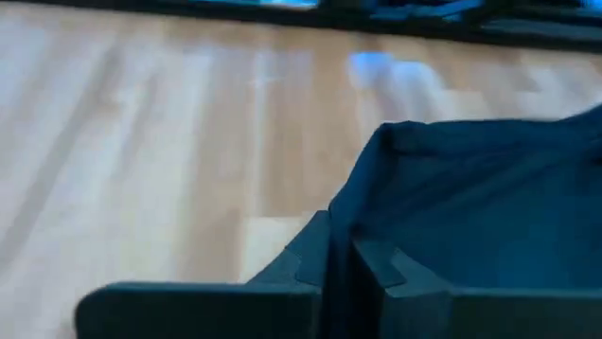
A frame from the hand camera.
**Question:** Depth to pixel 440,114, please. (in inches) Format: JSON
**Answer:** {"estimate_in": 10.8}

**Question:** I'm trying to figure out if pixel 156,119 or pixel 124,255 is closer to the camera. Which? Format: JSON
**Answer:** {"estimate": "pixel 124,255"}

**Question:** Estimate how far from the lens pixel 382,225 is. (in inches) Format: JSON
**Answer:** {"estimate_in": 7.2}

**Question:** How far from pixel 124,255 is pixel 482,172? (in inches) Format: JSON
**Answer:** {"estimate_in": 9.1}

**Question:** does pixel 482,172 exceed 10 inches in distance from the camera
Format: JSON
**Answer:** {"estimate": false}

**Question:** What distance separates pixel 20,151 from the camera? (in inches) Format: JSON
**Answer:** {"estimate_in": 8.1}

